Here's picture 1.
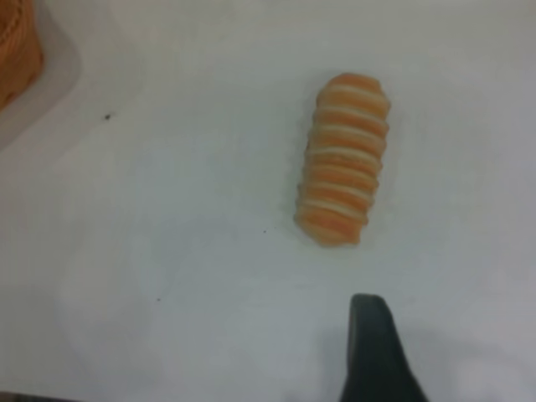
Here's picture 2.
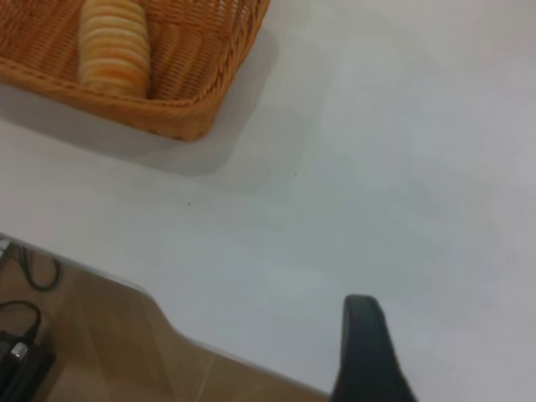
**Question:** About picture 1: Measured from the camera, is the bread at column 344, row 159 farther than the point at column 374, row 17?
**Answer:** no

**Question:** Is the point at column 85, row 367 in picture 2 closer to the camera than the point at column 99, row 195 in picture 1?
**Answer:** no

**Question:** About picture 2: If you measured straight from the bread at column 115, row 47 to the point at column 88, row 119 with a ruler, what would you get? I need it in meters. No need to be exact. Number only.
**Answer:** 0.08

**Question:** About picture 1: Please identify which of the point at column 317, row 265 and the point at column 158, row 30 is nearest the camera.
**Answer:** point at column 317, row 265

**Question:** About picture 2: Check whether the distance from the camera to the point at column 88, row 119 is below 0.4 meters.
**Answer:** no

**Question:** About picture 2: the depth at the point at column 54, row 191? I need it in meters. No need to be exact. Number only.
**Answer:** 0.46

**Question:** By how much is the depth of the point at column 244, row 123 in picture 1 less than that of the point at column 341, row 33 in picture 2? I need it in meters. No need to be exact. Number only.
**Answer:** 0.11

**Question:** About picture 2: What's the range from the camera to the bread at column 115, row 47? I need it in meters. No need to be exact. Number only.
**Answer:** 0.46

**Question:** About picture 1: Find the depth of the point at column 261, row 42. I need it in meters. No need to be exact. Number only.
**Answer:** 0.47

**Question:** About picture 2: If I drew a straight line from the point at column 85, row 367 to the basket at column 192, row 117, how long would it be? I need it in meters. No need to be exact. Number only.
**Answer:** 1.06

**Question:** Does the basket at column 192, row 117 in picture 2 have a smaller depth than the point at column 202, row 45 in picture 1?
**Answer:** yes

